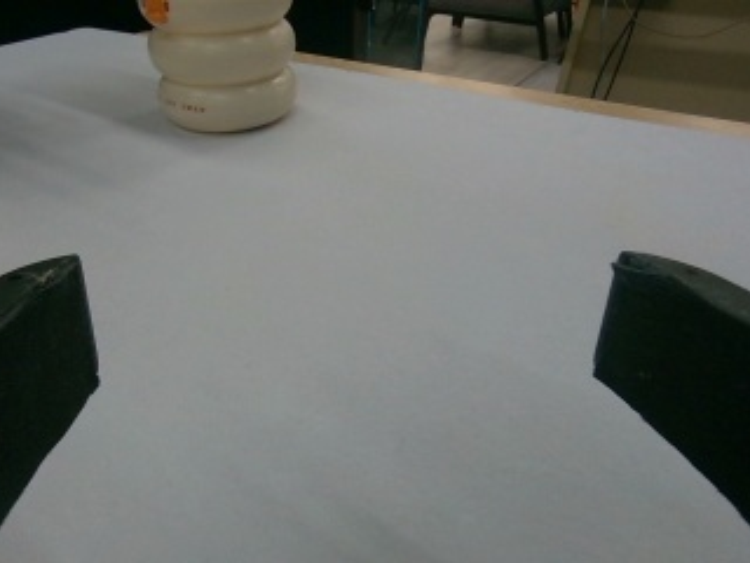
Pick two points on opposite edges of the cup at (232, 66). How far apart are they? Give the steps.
Physical span ≈ 9.1 cm
Edges: (155, 66), (289, 66)
Span in the image = 289 − 155 = 134 px
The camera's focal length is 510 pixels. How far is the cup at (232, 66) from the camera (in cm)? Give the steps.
Depth = focal length × physical span ÷ span in the image = 510 × 9.1 ÷ 134 = 34.6 cm
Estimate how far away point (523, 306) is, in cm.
20.8
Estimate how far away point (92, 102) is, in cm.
42.6
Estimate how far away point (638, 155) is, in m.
0.318
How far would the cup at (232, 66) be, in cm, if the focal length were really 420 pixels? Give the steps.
Depth = focal length × physical span ÷ span in the image = 420 × 9.1 ÷ 134 = 28.5 cm
